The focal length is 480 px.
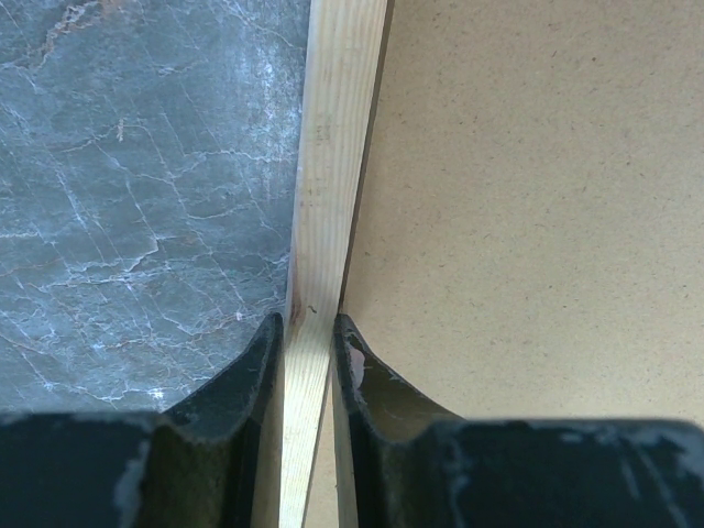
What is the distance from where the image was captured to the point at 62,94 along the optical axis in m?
0.125

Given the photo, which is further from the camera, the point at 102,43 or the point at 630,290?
the point at 630,290

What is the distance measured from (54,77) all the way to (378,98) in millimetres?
88

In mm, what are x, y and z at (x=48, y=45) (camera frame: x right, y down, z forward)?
(-79, -57, 118)

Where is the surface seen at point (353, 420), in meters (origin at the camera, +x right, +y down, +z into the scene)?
(0.000, 0.023, 0.070)

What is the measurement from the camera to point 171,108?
0.126 m

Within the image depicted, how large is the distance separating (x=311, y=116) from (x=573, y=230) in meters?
0.083

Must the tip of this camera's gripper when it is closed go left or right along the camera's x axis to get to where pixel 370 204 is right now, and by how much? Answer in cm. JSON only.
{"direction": "right", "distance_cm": 1.9}

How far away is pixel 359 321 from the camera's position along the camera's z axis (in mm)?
165

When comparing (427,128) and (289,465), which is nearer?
(427,128)

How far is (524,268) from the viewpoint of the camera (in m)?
0.152

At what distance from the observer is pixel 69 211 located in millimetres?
146

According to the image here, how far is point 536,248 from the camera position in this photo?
0.485ft

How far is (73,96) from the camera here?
125mm

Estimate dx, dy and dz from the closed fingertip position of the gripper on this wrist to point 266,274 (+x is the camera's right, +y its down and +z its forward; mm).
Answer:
(-15, -16, 8)

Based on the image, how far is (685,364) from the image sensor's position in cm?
17.0

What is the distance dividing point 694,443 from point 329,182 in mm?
108

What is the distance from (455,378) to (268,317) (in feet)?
0.265

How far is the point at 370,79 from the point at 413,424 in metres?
0.084

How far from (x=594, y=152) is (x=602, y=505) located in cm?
11.8

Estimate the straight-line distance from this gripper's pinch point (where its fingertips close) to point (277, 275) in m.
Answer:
0.021

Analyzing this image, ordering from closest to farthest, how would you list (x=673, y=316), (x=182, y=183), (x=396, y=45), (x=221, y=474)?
(x=221, y=474) → (x=396, y=45) → (x=182, y=183) → (x=673, y=316)

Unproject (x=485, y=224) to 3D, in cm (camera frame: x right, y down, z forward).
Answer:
(3.9, -1.2, 14.4)

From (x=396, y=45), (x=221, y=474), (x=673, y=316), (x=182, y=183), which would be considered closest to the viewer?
(x=221, y=474)

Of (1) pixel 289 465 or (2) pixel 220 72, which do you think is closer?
(2) pixel 220 72

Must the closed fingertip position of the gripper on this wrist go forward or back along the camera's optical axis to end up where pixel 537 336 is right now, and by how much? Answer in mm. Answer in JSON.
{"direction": "forward", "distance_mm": 19}

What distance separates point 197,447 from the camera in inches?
1.59
